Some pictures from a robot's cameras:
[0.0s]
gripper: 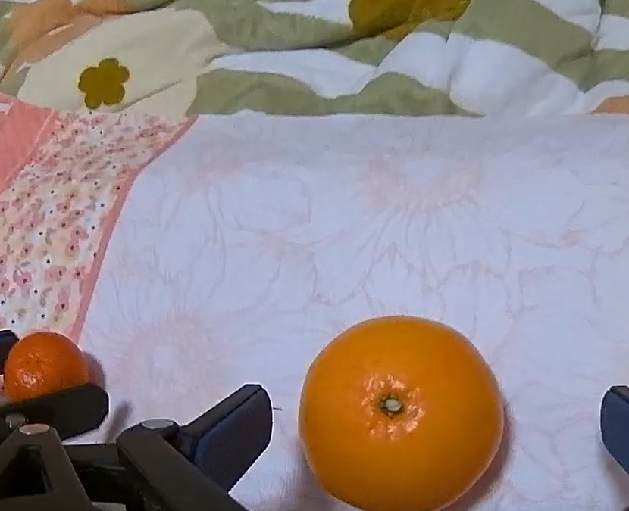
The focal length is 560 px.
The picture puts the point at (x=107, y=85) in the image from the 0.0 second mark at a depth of 62 centimeters.
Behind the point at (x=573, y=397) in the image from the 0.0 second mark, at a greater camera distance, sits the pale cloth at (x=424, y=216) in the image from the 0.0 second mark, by 5 centimeters.
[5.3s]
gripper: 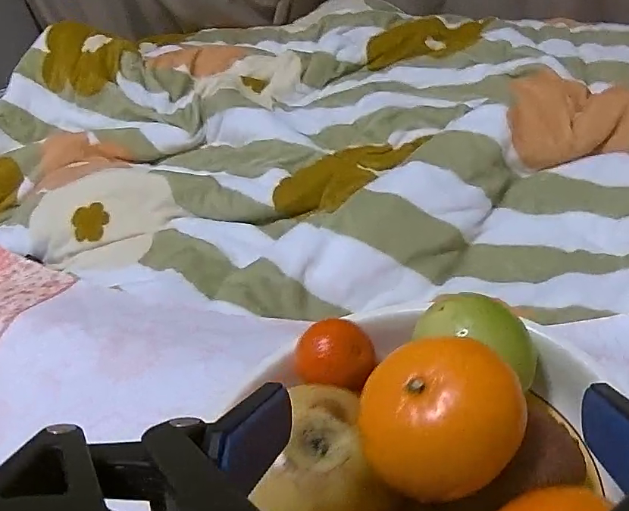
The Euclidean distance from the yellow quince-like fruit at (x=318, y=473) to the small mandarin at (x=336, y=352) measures 7 centimeters.
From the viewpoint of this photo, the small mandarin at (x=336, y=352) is 25 centimeters away.
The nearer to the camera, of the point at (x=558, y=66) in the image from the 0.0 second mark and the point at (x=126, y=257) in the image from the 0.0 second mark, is the point at (x=126, y=257) in the image from the 0.0 second mark.
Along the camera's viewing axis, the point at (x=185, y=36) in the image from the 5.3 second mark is 136 centimeters out.
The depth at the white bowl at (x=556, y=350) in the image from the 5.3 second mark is 23 centimeters.
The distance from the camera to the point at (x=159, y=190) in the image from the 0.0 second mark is 27 centimeters.
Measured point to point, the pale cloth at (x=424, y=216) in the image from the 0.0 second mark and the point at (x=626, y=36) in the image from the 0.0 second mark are 46 centimeters apart.
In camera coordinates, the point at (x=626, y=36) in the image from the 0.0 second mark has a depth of 51 centimeters.
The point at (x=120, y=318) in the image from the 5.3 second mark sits 40 centimeters from the camera.
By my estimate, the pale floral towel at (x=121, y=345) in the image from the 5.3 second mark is 36 centimeters from the camera.
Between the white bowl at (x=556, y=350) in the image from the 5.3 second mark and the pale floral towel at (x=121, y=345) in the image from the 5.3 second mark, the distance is 27 centimeters.
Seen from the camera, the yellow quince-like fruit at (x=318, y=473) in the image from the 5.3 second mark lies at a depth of 19 centimeters.
